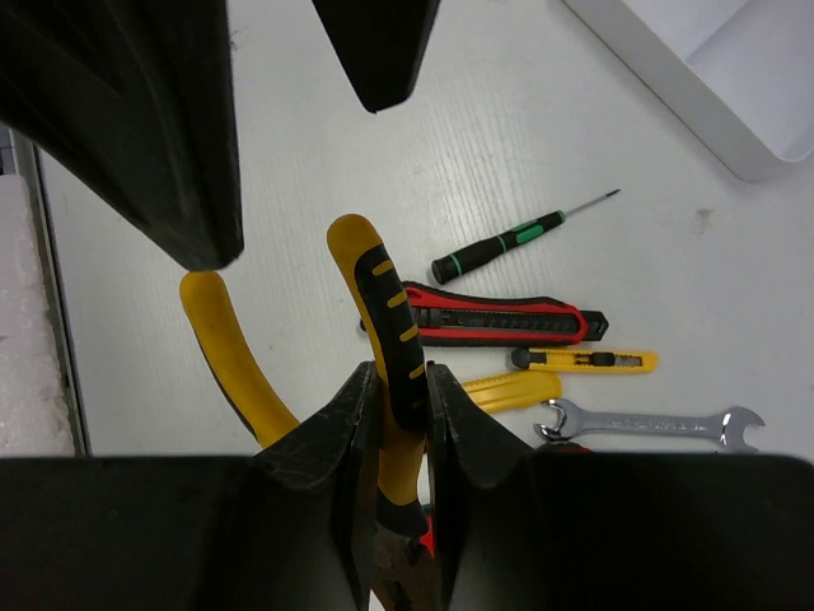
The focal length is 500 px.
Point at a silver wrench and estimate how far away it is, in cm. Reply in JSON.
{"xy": [725, 427], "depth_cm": 33.6}
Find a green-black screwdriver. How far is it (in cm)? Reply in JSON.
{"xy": [478, 253], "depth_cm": 32.5}
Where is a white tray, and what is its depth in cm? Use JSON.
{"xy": [728, 63], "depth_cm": 36.4}
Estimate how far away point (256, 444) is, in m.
0.313
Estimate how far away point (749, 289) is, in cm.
35.0
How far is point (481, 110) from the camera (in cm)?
35.2
